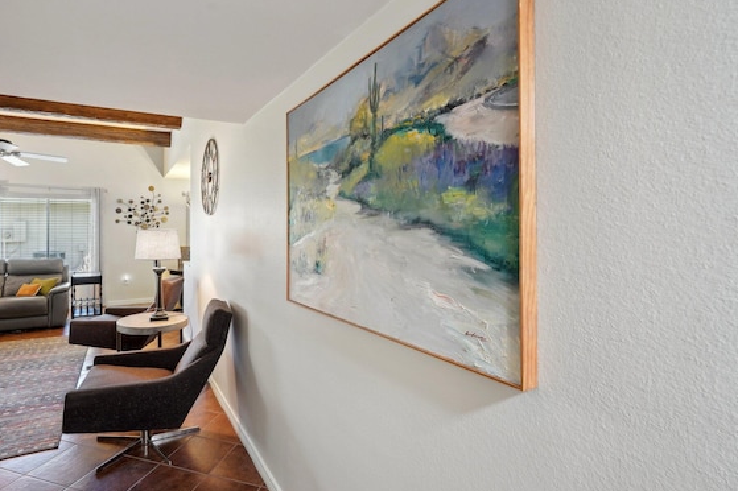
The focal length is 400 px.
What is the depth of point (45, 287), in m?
5.484
